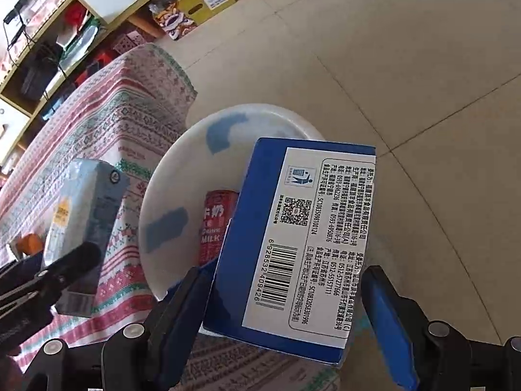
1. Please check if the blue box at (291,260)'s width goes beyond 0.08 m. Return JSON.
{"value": false}
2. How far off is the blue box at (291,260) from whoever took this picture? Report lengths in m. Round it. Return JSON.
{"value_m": 0.11}
